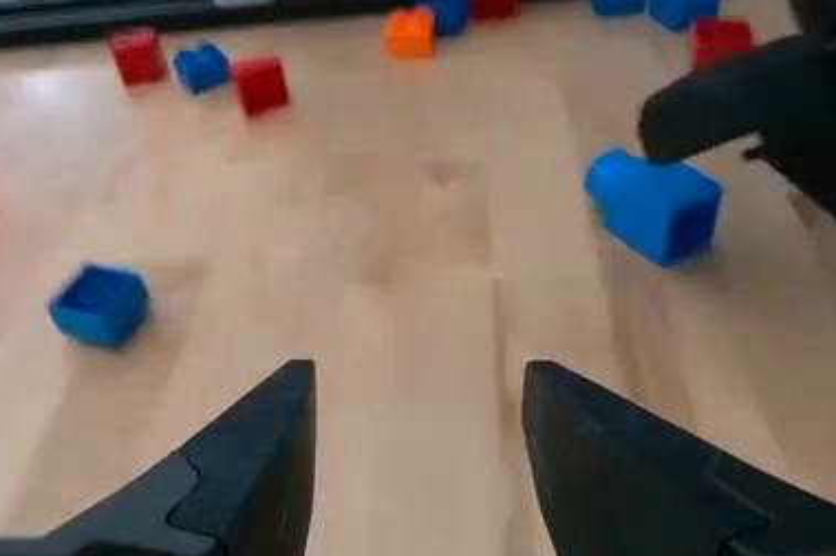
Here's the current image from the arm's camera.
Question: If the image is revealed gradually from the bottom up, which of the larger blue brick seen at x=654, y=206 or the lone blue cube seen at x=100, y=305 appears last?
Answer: the larger blue brick

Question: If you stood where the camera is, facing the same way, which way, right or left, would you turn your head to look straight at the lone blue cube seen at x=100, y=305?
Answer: left

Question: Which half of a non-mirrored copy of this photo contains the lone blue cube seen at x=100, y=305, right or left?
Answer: left

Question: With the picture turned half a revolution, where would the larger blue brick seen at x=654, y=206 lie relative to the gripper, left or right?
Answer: left

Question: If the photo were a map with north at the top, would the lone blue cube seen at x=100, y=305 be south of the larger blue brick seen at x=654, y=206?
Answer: yes

